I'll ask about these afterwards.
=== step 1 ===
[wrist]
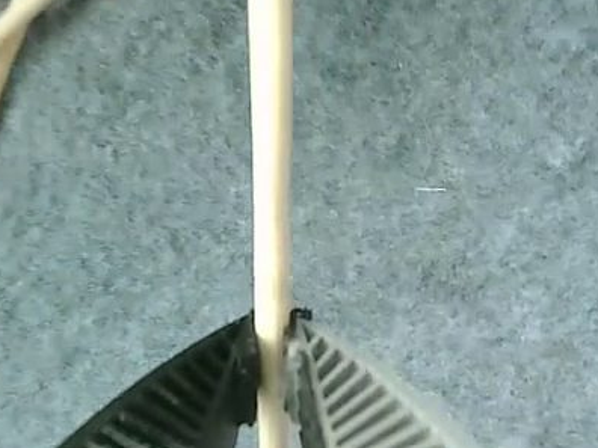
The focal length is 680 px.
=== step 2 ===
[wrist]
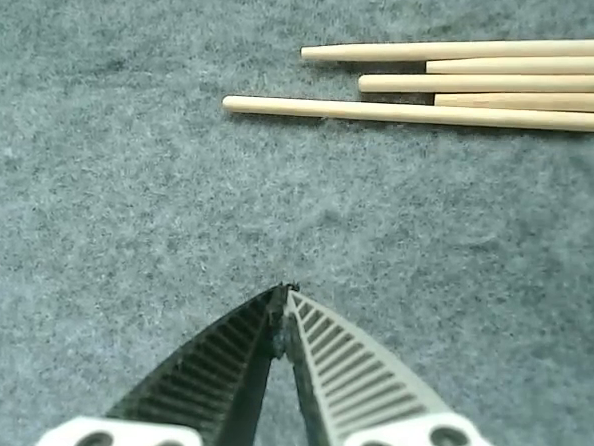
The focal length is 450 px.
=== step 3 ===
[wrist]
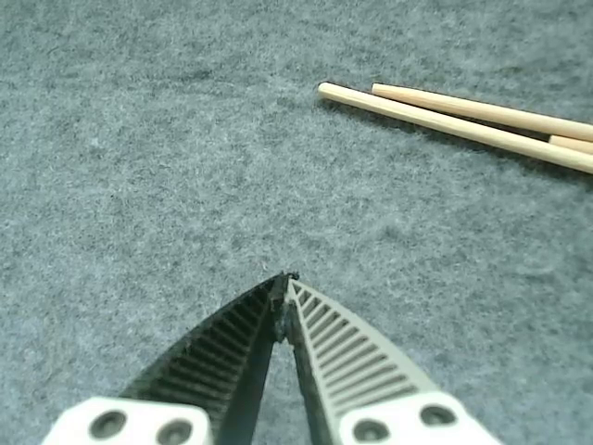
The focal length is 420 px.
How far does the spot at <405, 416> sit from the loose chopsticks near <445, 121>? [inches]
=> roughly 4.3 inches
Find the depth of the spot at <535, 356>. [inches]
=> roughly 5.2 inches
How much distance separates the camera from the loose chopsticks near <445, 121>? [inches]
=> roughly 5.9 inches
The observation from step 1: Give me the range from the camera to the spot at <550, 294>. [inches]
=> roughly 7.5 inches
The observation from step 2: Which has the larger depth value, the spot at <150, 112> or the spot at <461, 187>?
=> the spot at <150, 112>
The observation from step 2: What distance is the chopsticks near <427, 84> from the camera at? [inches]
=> roughly 5.9 inches
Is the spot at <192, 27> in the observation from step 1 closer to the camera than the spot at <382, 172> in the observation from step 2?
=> no
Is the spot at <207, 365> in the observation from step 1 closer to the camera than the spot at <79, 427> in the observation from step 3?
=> no
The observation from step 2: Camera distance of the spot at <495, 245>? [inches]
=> roughly 5.6 inches
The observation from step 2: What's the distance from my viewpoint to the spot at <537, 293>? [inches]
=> roughly 5.4 inches
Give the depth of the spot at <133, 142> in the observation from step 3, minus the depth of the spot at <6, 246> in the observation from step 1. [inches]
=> -1.1 inches
